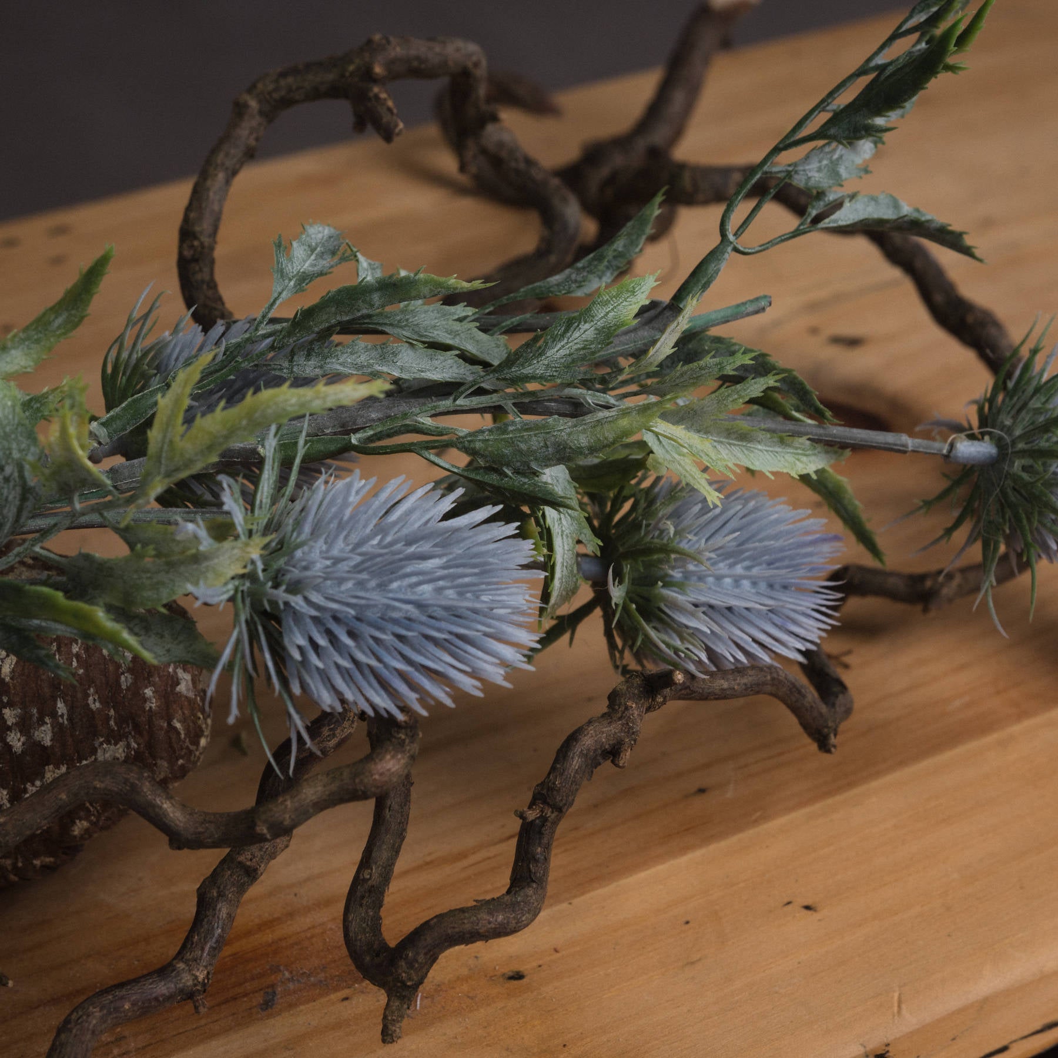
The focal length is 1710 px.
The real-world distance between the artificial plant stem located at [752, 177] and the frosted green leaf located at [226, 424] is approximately 0.130 metres.
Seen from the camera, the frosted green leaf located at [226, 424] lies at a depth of 0.288 metres.
